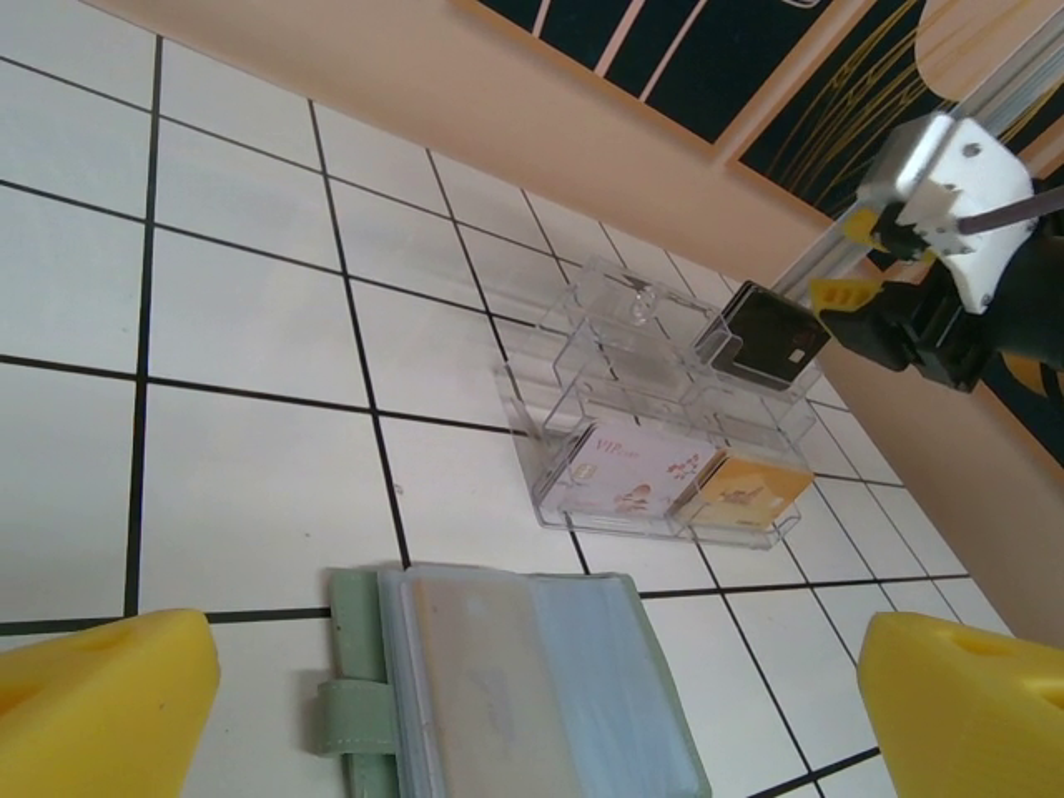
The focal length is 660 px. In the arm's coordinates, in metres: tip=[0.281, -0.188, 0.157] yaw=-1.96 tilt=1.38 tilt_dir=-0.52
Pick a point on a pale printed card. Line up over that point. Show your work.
Pale printed card: at (640, 474)
Going straight down, the gripper lands: below the picture
Offset right in the picture ≈ 0.137 m
Offset up in the picture ≈ 0.193 m
Picture right, in the arm's axes = (cos(yaw), sin(yaw)) = (cos(-1.96), sin(-1.96)) = (-0.379, -0.925)
Picture up, in the arm's axes = (-sin(yaw), cos(yaw)) = (0.925, -0.379)
Move = offset right * picture right + offset up * picture up = 0.137 * (-0.379, -0.925) + 0.193 * (0.925, -0.379) = (0.127, -0.200) m
Goal = tip + move = (0.281, -0.188) + (0.127, -0.200) = (0.408, -0.388) m
Distance to move = sqrt(0.127^2 + (-0.200)^2) = 0.237 m
Already lined up (within 0.02 m)? 0.237 >= 0.02, so no
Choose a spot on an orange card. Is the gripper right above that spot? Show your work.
Orange card: at (753, 492)
Going straight down, the gripper lands: below the picture
Offset right in the picture ≈ 0.229 m
Offset up in the picture ≈ 0.226 m
Picture right, in the arm's axes = (cos(yaw), sin(yaw)) = (cos(-1.96), sin(-1.96)) = (-0.379, -0.925)
Picture up, in the arm's axes = (-sin(yaw), cos(yaw)) = (0.925, -0.379)
Move = offset right * picture right + offset up * picture up = 0.229 * (-0.379, -0.925) + 0.226 * (0.925, -0.379) = (0.122, -0.297) m
Goal = tip + move = (0.281, -0.188) + (0.122, -0.297) = (0.403, -0.485) m
Distance to move = sqrt(0.122^2 + (-0.297)^2) = 0.321 m
Lined up (within 0.02 m)? 0.321 >= 0.02, so no
